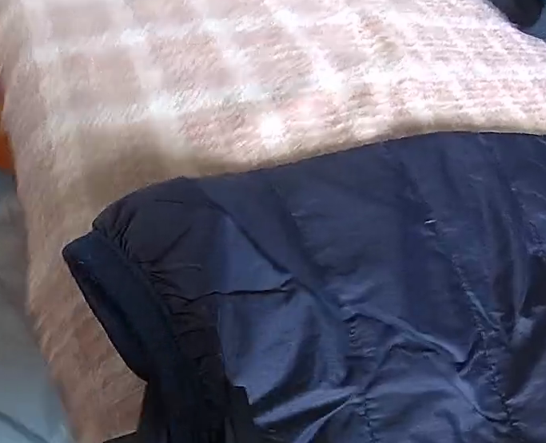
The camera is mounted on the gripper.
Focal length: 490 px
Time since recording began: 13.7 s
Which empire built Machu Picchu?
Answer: The Inca Empire built Machu Picchu.
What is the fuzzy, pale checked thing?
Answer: It looks like a soft blanket.
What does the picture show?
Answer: A navy quilted garment, apparently a jacket, lies on a fuzzy pink and cream checked blanket.
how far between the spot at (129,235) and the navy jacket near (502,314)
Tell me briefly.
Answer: That's roughly 123 millimeters.
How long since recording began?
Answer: It has been 13.7 s since recording began.
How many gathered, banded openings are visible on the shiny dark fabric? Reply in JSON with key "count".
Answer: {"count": 1}
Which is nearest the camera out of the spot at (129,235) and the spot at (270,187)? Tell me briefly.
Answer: The spot at (129,235) is nearer the lens.
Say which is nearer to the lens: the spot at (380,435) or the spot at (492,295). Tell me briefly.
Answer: That's the spot at (380,435).
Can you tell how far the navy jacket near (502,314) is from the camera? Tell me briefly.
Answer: Looks like 153 millimeters.
